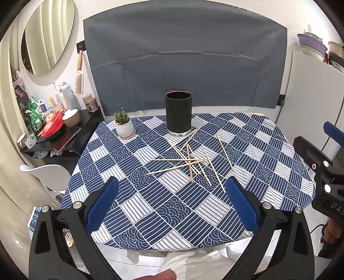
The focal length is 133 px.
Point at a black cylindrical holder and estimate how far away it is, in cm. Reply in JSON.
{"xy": [178, 115], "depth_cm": 49.7}
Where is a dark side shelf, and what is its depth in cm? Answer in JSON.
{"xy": [79, 142], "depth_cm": 50.6}
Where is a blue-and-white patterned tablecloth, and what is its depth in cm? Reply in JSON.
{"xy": [150, 206], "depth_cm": 32.8}
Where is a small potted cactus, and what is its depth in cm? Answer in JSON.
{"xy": [124, 125], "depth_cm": 51.0}
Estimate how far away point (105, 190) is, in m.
0.09
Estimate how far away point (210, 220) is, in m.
0.29
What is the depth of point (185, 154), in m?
0.47
